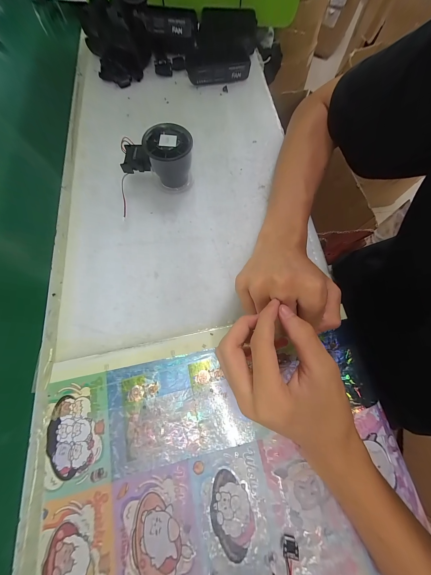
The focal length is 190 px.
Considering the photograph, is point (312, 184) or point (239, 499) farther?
point (312, 184)

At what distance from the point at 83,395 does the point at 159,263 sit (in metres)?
0.155

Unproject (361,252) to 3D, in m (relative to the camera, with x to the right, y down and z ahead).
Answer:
(0.283, -0.068, 0.376)

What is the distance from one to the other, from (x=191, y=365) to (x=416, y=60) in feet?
1.157

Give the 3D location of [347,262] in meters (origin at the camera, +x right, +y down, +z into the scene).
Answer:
(0.263, -0.051, 0.385)

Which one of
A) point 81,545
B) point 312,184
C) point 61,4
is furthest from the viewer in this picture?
point 61,4

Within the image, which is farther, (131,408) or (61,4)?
(61,4)

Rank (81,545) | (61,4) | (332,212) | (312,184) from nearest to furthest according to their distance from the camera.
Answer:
(81,545) < (312,184) < (61,4) < (332,212)

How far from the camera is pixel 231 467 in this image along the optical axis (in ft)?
0.586

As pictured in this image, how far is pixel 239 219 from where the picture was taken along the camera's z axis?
267 millimetres

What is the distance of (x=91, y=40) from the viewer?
0.327m

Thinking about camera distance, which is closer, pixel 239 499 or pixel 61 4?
pixel 239 499

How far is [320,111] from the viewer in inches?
9.75

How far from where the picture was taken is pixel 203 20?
36.2 cm

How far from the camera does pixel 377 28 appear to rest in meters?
0.939

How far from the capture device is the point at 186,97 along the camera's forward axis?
32.8 centimetres

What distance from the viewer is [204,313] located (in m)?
0.223

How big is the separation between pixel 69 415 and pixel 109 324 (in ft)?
0.288

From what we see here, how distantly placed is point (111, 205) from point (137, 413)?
0.255m

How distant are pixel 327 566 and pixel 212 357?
0.188 metres

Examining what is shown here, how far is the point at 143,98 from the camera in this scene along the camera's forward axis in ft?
1.063

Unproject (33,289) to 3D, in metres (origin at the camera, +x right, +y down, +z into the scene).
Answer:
(-0.878, 0.010, 0.933)

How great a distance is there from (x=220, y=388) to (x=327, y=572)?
0.525 feet
